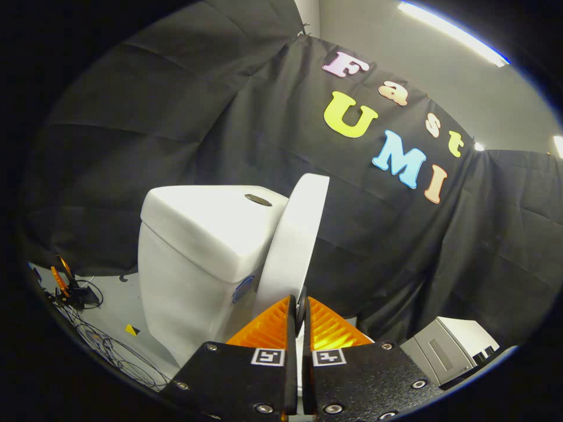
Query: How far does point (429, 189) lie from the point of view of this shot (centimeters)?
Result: 106.5cm
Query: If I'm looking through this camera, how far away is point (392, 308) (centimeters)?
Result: 106.2cm
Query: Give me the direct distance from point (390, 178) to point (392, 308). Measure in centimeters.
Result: 106.4cm
